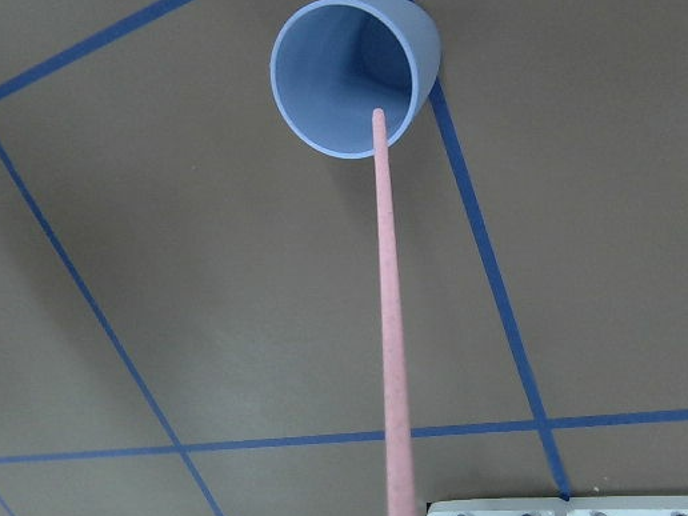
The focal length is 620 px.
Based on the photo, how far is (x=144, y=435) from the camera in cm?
69.7

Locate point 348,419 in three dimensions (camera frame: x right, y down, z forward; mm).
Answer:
(4, 150, 570)

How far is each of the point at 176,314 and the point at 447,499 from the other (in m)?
0.31

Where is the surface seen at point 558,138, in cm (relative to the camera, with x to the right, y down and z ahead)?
(13.5, -7.6, 38.9)

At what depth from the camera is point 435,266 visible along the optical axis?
0.46 metres

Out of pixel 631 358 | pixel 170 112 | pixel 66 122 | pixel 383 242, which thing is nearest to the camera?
pixel 383 242

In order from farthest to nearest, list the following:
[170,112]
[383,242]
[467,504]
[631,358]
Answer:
[467,504] → [170,112] → [631,358] → [383,242]

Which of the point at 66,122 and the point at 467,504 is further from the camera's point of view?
the point at 467,504

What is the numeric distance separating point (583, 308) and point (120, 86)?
39.0cm

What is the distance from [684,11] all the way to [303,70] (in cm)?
21.0

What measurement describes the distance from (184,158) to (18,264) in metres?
0.26

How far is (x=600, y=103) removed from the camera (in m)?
0.37

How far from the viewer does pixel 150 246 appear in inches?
21.97

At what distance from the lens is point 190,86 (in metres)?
0.47

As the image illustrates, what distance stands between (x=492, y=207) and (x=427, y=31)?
0.439 feet

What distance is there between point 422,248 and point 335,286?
0.278 ft

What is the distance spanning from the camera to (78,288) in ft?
2.04

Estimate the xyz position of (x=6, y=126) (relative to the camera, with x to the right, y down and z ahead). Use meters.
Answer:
(-0.300, -0.117, 0.554)

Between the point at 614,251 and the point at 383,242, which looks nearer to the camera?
the point at 383,242

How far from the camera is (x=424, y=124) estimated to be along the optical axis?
0.42 meters

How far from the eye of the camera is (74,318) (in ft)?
2.11

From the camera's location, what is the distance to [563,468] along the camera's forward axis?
19.99 inches

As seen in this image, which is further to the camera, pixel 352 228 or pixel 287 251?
pixel 287 251
